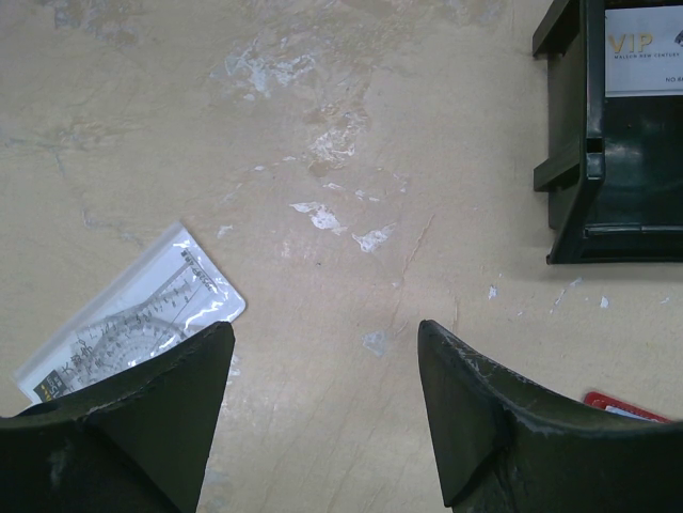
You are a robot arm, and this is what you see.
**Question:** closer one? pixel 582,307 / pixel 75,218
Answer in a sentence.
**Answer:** The nearer one is pixel 582,307.

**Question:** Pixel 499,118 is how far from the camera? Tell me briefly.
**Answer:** 11.0 inches.

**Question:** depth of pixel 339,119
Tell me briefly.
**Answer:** 11.5 inches from the camera.

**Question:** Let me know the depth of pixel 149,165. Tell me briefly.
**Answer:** 12.2 inches, roughly.

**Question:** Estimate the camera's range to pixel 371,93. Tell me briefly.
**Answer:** Close to 11.4 inches.

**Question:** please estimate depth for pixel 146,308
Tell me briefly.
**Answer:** About 11.9 inches from the camera.

